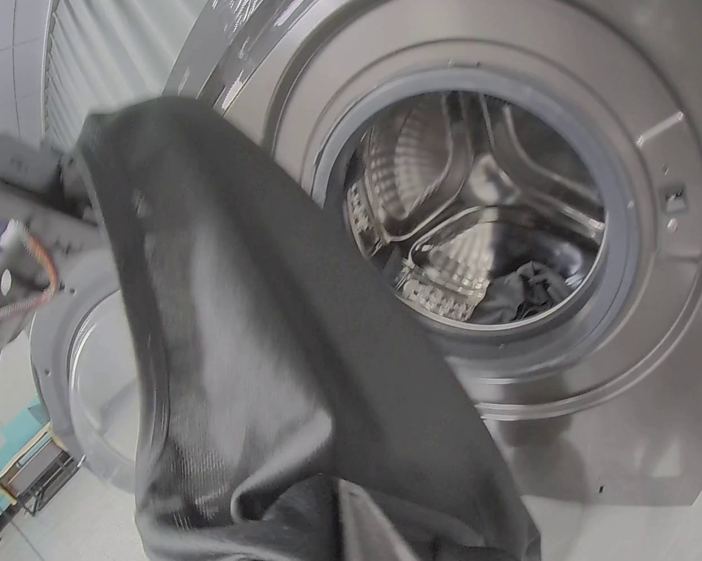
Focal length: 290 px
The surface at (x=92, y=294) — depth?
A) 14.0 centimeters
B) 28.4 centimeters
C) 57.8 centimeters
B) 28.4 centimeters
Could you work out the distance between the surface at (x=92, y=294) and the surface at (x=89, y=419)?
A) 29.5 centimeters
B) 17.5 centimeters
B) 17.5 centimeters
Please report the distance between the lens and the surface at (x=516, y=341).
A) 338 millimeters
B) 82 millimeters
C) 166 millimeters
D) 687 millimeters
A) 338 millimeters
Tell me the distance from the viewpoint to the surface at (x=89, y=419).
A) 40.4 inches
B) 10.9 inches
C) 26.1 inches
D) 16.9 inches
B) 10.9 inches
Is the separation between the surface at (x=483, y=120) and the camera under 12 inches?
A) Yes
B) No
B) No
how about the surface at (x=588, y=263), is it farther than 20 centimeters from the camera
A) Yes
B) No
A) Yes
